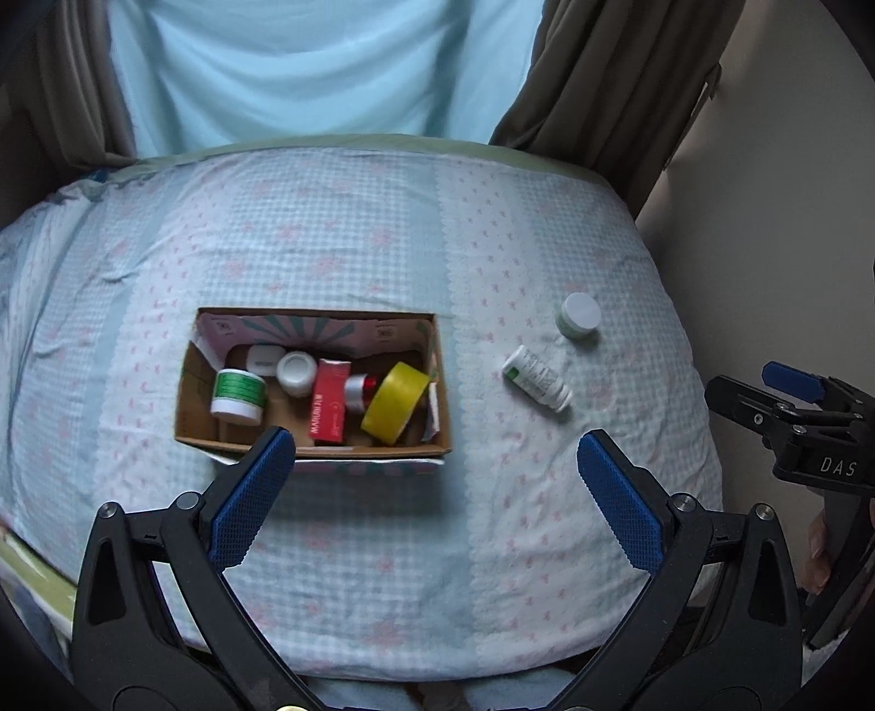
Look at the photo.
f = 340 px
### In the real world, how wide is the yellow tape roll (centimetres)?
My estimate is 4.4 cm.

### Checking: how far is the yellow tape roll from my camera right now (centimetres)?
That's 35.2 cm.

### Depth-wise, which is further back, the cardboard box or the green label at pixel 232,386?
The cardboard box is the more distant one.

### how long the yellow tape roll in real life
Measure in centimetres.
It measures roughly 8.9 cm.

